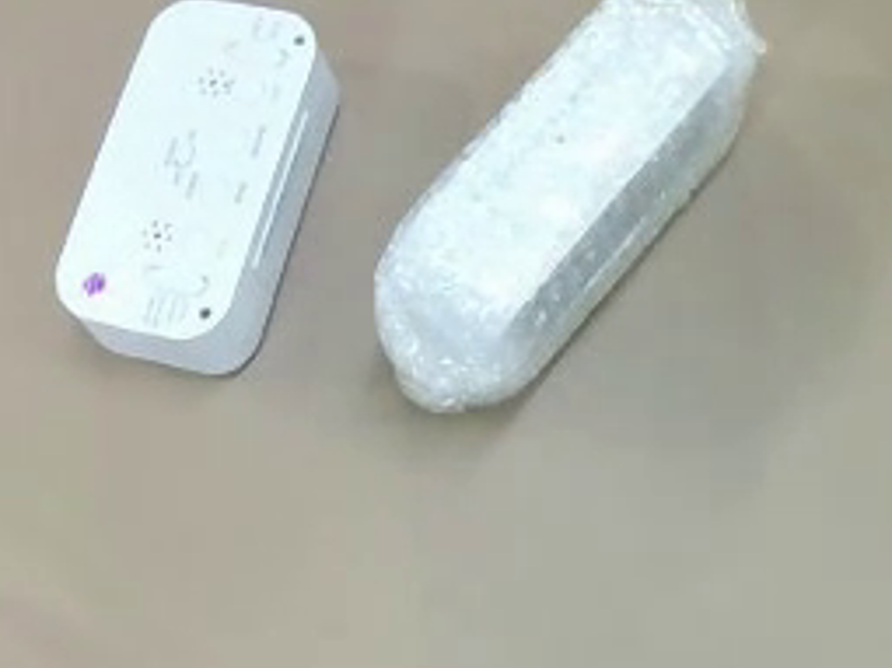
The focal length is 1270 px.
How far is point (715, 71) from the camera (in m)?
0.413
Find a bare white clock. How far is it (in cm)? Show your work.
Position in the image: (197, 187)
Opposite edges: (98, 148), (297, 213)
Apparent size = √((297 − 98)² + (213 − 148)²) = 209 px
True size ≈ 8.0 cm
Depth = focal length × true size / apparent size = 1270 × 8.0 / 209 = 48.6 cm
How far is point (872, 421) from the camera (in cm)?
45.7
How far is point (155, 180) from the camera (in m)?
0.446
